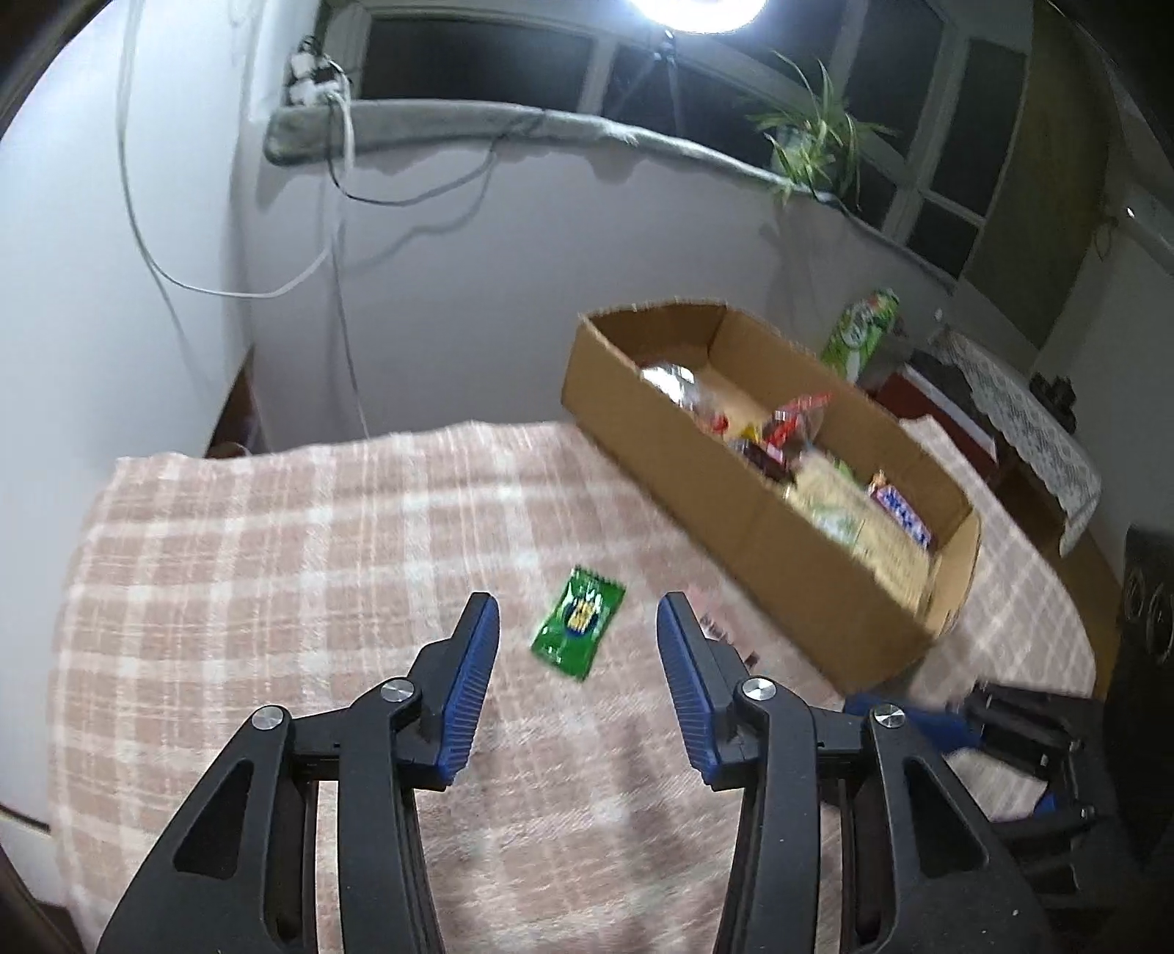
How broad is the green snack packet at (580, 624)?
Around 0.9 in, I'd say.
need distance the cardboard box at (807, 558) to the desk at (293, 558)
Best guess: 9.0 in.
Give the depth of the cardboard box at (807, 558) relative to the camera.
I'd say 7.0 in.
camera to the desk at (293, 558) distance pls
About 6.8 in from the camera.
